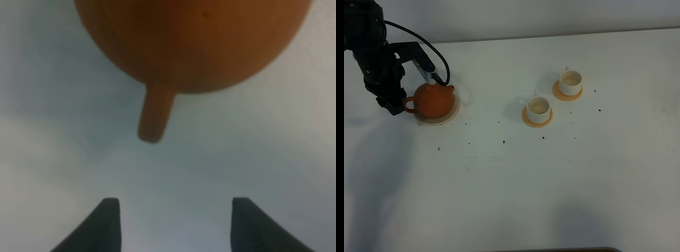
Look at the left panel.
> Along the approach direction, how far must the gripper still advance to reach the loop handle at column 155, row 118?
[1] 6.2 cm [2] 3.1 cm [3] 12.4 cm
1
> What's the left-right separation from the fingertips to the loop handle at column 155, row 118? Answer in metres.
left: 0.013 m
